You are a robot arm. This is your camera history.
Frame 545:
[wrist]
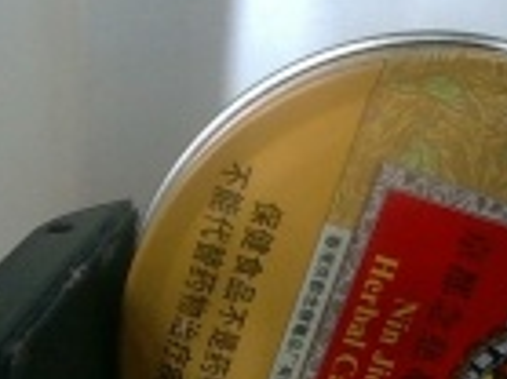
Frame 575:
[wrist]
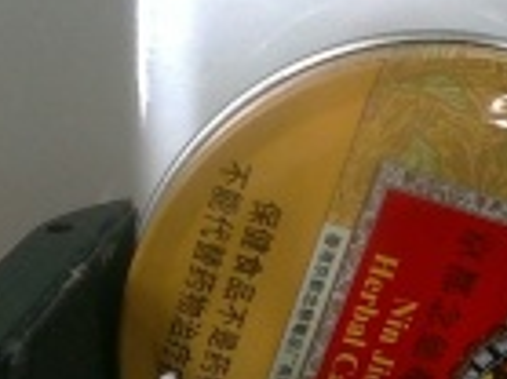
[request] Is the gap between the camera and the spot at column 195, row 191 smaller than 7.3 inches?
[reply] Yes.
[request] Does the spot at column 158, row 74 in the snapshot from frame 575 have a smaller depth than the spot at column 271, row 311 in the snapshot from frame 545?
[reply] No.
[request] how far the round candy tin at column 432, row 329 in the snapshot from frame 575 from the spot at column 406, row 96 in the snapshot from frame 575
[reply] About 1.0 inches.
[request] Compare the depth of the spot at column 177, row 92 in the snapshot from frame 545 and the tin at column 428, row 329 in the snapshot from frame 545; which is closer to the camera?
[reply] The tin at column 428, row 329 in the snapshot from frame 545.
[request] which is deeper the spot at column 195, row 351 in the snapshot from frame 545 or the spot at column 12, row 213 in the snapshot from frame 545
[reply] The spot at column 12, row 213 in the snapshot from frame 545.
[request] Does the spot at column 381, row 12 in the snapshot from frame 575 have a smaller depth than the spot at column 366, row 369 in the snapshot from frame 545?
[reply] No.
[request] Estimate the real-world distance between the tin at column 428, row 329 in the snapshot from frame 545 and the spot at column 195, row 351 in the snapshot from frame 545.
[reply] About 1.0 inches.
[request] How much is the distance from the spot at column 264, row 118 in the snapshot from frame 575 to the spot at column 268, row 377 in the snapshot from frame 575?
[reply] About 1.1 inches.
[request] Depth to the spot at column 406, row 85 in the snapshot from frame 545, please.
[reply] About 3.0 inches.
